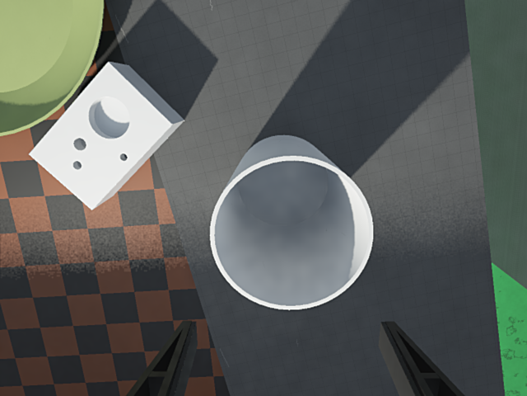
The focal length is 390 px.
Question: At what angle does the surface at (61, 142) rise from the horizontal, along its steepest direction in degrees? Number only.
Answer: 0

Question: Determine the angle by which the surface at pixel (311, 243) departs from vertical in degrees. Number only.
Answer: 1

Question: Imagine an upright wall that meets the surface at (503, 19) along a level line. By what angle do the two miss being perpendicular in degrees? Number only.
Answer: 90

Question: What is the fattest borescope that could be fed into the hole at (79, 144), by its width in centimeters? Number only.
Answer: 1

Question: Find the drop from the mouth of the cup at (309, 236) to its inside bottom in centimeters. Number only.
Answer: 14

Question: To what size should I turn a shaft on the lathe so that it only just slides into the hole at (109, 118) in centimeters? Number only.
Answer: 3

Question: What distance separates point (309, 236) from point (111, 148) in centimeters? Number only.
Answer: 18

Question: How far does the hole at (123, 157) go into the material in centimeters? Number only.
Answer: 1

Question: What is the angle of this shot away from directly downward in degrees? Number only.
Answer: 15

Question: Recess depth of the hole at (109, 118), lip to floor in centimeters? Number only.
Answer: 1

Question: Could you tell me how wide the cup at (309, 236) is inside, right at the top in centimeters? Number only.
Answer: 9

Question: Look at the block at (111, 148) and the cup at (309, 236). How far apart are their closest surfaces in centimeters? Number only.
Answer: 6

